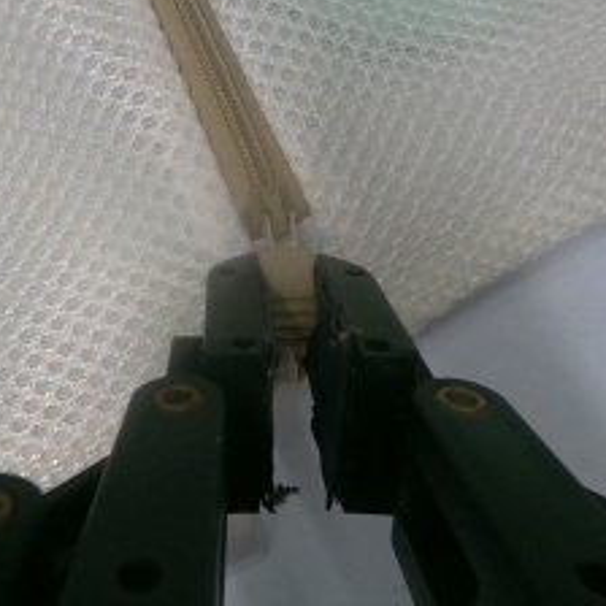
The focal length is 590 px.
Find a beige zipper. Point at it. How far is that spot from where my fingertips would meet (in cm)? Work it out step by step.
Where the fingertips would meet: at (272, 326), depth ≈ 11.2 cm
Beige zipper: at (263, 190), depth ≈ 11.5 cm
Forward = object depth − fingertip depth = 11.5 − 11.2 = 0.3 cm
Right of the fingertips ≈ -0.1 cm
Down from the fingertips ≈ -2.6 cm
Distance = √(forward² + right² + down²) = √(0.3² + (-0.1)² + (-2.6)²) = 2.6 cm
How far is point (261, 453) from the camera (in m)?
0.078
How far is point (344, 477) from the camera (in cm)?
7.9
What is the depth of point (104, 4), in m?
0.143
